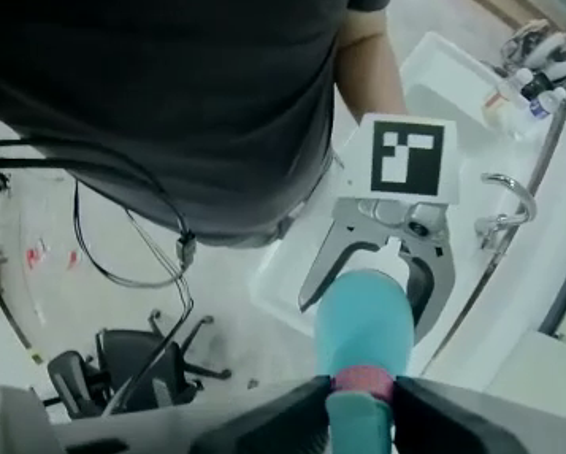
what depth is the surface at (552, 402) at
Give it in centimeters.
Its depth is about 38.9 cm.
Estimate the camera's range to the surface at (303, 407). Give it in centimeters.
Estimated at 7.7 cm.
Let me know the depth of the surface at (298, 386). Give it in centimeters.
Its depth is about 8.9 cm.
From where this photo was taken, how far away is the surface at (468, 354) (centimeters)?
Its depth is about 90.4 cm.
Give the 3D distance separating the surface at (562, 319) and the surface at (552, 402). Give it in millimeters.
Estimated: 483 mm.
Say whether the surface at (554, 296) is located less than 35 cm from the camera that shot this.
Nope
